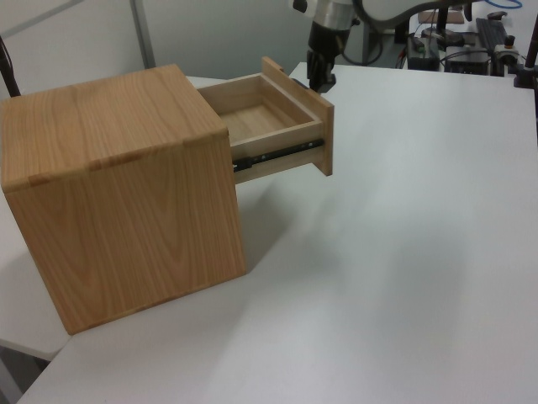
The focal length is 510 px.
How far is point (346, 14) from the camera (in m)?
0.932
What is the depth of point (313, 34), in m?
0.987
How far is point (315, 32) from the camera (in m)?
0.977
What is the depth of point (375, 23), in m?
0.840
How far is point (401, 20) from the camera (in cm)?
83.1
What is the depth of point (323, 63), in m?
1.009
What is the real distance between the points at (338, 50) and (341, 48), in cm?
0.8
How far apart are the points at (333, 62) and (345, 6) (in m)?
0.115
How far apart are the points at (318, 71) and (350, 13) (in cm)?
13.7
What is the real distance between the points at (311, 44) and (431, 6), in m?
0.260
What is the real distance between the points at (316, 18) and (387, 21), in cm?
17.1
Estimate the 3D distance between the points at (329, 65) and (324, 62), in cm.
1.2
